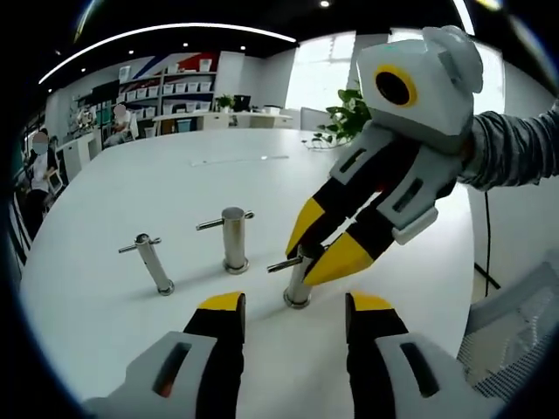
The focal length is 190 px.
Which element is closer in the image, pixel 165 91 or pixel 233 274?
pixel 233 274

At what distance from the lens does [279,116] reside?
2939 mm

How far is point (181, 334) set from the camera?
0.175ft

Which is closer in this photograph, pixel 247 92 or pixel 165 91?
pixel 165 91

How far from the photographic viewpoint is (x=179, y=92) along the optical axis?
322.3cm

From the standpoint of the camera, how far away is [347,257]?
107 mm

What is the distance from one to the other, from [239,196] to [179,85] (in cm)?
504.2

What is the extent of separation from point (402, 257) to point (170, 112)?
5211 mm

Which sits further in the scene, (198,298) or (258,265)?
(258,265)

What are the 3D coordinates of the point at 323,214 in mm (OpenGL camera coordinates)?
(23, 0, -126)

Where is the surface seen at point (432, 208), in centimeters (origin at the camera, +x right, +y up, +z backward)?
(8.2, 0.4, -8.4)

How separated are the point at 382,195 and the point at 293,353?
133mm

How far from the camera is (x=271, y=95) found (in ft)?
13.818

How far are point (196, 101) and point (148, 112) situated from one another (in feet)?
4.291

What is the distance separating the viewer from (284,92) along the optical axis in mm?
3807

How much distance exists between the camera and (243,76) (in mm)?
4025

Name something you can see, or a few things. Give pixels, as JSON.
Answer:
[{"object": "cotter pin", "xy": [281, 264]}]

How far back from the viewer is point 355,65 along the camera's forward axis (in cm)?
210.2
